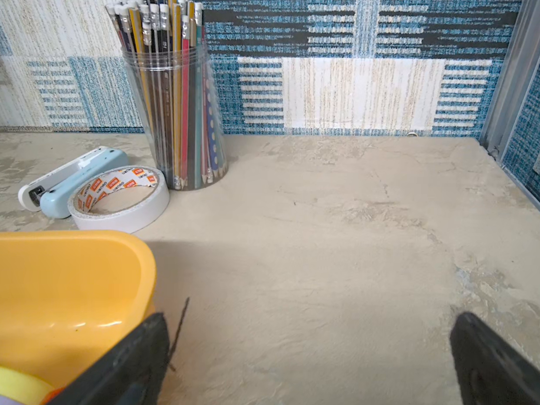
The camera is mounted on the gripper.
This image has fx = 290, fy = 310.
For the fingers to line up with the yellow tray at 28,302, the hand should shift twenty-one centimetres to the left.
For the fingers to line up with the tape roll at 138,215, the hand should shift eighteen centimetres to the left.
The yellow tray at 28,302 has a depth from the camera of twenty-one centimetres.
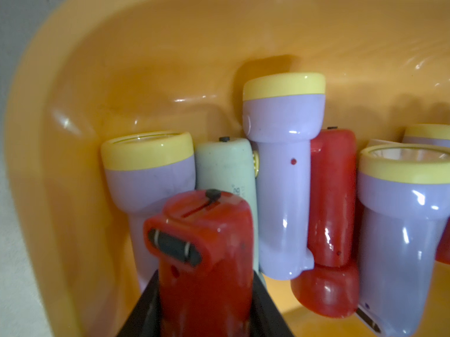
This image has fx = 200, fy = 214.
For the fingers to line up with the red flashlight at 325,289, the hand should shift eight centimetres to the right.
The red flashlight at 325,289 has a depth from the camera of thirteen centimetres.
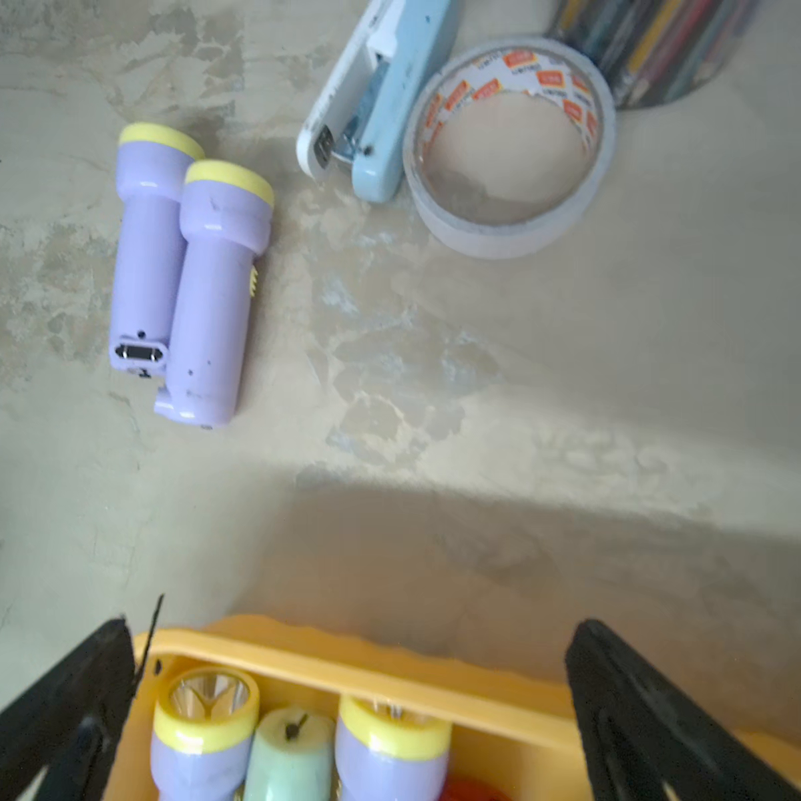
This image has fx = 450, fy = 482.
For the fingers to line up with the lilac flashlight at 157,151, the hand should shift ten centimetres to the left.
The lilac flashlight at 157,151 has a depth from the camera of twenty-three centimetres.
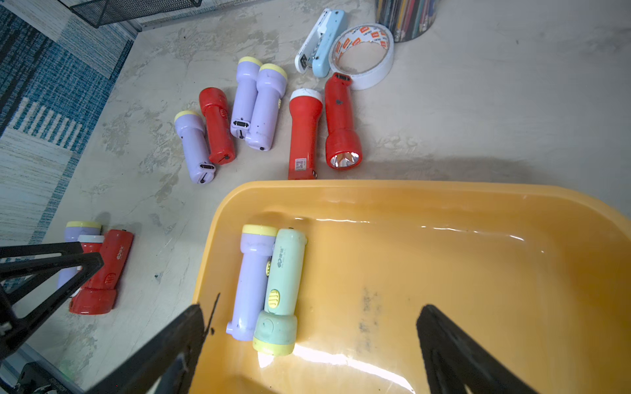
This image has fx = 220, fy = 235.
For the fingers to line up with the pale green flashlight at 277,323, the hand should shift four centimetres to the left.
The tape roll at 371,32 has a depth from the camera of thirty-three centimetres.
